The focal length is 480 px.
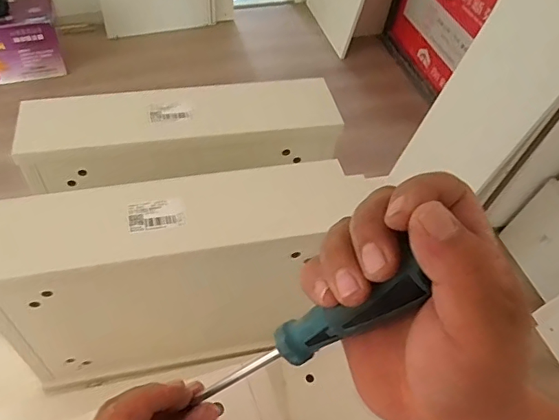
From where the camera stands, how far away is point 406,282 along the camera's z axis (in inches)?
9.17

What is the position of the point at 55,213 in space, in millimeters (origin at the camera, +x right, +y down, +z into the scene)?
(-227, 4, 476)

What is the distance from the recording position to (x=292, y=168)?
1.911 ft

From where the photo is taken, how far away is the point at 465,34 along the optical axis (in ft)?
8.581

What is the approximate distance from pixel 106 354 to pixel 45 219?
0.844 feet

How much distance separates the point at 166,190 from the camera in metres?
0.525

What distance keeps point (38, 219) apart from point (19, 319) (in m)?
0.141

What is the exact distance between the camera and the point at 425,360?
0.222 m

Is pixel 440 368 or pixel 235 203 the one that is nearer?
pixel 440 368

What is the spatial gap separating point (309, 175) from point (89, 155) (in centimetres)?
28.7

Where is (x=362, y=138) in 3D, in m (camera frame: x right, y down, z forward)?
(0.447, -0.393, 2.685)

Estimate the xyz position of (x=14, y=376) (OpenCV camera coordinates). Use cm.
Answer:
(-37.3, 23.4, 65.6)

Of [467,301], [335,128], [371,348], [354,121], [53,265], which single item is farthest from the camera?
[354,121]

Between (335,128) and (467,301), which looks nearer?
(467,301)

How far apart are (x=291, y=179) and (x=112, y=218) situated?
20.7 centimetres

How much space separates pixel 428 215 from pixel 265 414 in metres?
0.274

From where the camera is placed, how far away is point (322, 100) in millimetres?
668

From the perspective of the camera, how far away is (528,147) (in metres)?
1.688

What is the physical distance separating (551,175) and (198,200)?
1.809 meters

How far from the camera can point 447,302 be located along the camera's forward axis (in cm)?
21.2

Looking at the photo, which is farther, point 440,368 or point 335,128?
point 335,128

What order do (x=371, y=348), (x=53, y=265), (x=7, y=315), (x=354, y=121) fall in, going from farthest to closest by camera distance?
(x=354, y=121) > (x=7, y=315) > (x=53, y=265) > (x=371, y=348)

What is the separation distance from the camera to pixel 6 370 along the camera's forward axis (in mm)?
654
